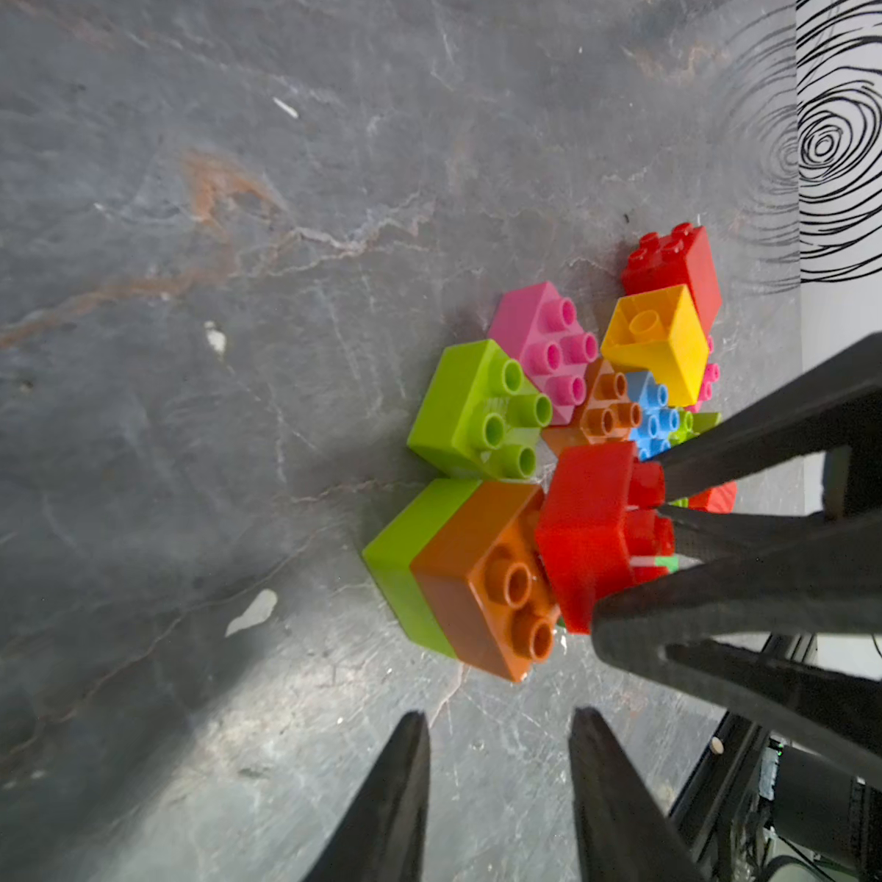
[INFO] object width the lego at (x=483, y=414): 3.5 cm
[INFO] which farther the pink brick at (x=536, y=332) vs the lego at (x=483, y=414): The pink brick
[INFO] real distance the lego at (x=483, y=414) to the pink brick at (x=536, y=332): 3.7 cm
